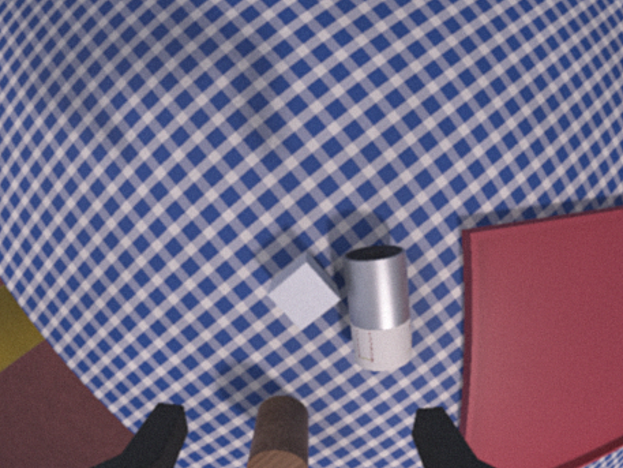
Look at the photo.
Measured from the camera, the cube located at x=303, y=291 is 18 cm away.
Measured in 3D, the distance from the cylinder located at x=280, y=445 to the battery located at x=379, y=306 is 9 cm.
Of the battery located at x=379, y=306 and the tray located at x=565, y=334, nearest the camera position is the battery.
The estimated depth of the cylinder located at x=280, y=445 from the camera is 17 cm.
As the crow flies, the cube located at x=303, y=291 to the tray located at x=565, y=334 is 19 cm.
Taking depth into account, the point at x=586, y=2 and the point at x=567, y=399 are 30 cm apart.
